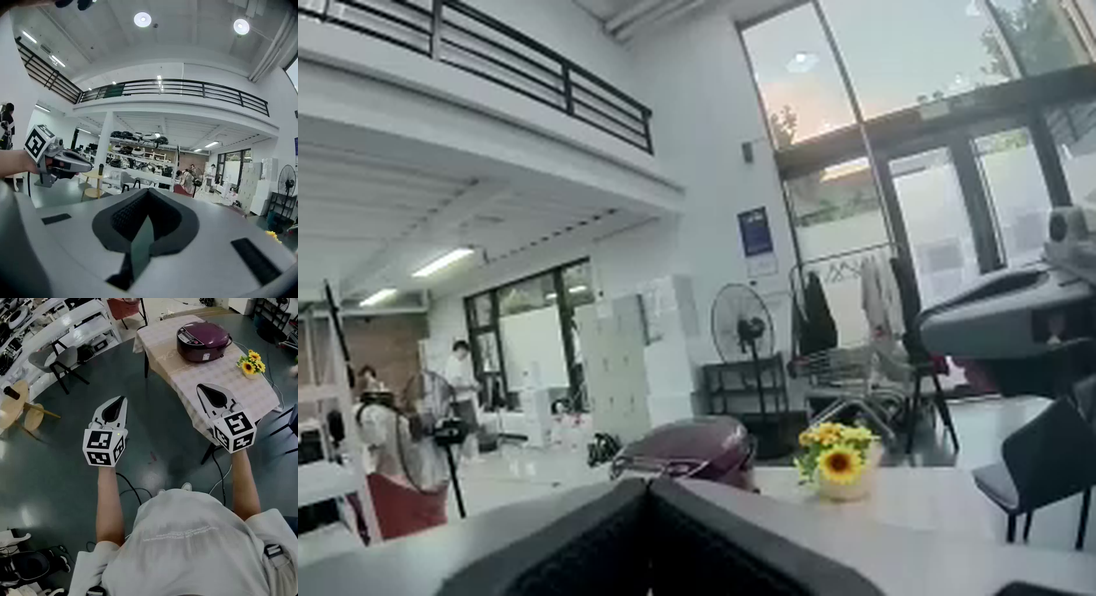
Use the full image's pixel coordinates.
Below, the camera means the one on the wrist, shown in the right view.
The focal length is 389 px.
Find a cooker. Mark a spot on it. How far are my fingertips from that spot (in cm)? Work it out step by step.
Where the fingertips would meet: pixel (671, 470), depth ≈ 11.0 cm
Cooker: pixel (686, 455), depth ≈ 73.0 cm
Forward = object depth - fingertip depth = 73.0 - 11.0 = 62.0 cm
Right of the fingertips ≈ 7.4 cm
Down from the fingertips ≈ 26.9 cm
Total distance = √(forward² + right² + down²) = √(62.0² + 7.4² + 26.9²) = 68.0 cm
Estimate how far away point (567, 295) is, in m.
5.454
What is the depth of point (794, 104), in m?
3.797
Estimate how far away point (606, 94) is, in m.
3.904
